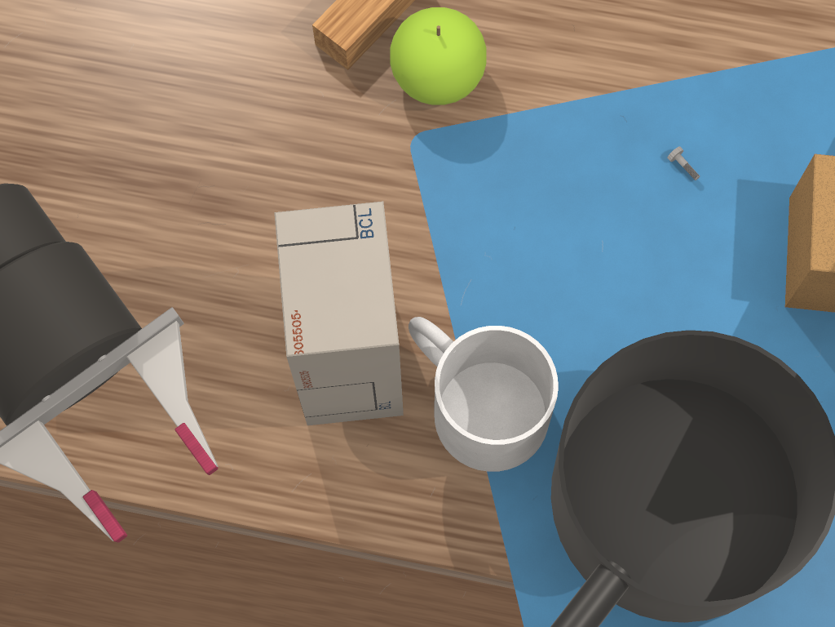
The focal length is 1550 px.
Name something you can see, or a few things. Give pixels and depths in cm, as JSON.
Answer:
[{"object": "box", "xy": [339, 312], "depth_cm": 89.4}, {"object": "pot", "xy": [690, 479], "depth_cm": 102.1}]

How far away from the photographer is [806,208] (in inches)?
40.38

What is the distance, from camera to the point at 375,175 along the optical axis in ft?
3.597

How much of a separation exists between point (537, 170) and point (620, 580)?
1.051ft

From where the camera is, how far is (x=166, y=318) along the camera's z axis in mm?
785

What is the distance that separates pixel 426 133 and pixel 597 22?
6.06 inches

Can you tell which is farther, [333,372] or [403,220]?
[403,220]

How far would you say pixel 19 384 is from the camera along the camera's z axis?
752 millimetres

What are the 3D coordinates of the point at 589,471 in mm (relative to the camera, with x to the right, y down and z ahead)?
(114, 105, 1023)

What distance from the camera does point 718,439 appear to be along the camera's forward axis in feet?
3.378

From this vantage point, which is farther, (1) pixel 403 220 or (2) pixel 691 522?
(1) pixel 403 220

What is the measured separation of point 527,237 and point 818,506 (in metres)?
0.272

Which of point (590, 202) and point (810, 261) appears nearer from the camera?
point (810, 261)

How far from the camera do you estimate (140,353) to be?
78.6 centimetres

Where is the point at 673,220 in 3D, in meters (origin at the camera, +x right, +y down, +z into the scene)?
(0.179, -0.065, 1.084)

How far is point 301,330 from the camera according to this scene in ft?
2.921

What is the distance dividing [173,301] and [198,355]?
0.142 feet

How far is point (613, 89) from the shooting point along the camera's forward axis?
1116 mm
